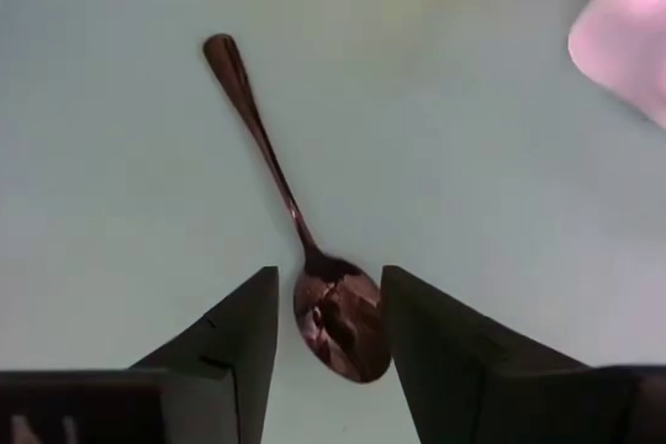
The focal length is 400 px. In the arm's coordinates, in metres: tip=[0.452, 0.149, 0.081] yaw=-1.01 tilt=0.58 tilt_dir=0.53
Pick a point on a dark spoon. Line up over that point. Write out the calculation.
Dark spoon: at (337, 294)
Where the gripper would land: (320, 298)
Offset right in the image ≈ 0.007 m
Offset up in the image ≈ 0.002 m
Image right, in the arm's axes = (cos(yaw), sin(yaw)) = (cos(-1.01), sin(-1.01)) = (0.532, -0.847)
Image up, in the arm's axes = (-sin(yaw), cos(yaw)) = (0.847, 0.532)
Move = offset right × image right + offset up × image up = 0.007 × (0.532, -0.847) + 0.002 × (0.847, 0.532) = (0.005, -0.005) m
New position = tip + move = (0.452, 0.149) + (0.005, -0.005) = (0.457, 0.144) m
Distance to move = √(0.005² + (-0.005)²) = 0.007 m
Lined up already (within 0.02 m)? 0.007 < 0.02, so yes
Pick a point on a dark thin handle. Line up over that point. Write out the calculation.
Dark thin handle: at (222, 54)
Where the gripper would land: (320, 298)
Offset right in the image ≈ -0.048 m
Offset up in the image ≈ 0.117 m
Image right, in the arm's axes = (cos(yaw), sin(yaw)) = (cos(-1.01), sin(-1.01)) = (0.532, -0.847)
Image up, in the arm's axes = (-sin(yaw), cos(yaw)) = (0.847, 0.532)
Move = offset right × image right + offset up × image up = -0.048 × (0.532, -0.847) + 0.117 × (0.847, 0.532) = (0.074, 0.103) m
New position = tip + move = (0.452, 0.149) + (0.074, 0.103) = (0.526, 0.252) m
Distance to move = √(0.074² + 0.103²) = 0.127 m
Lined up already (within 0.02 m)? 0.127 ≥ 0.02, so no
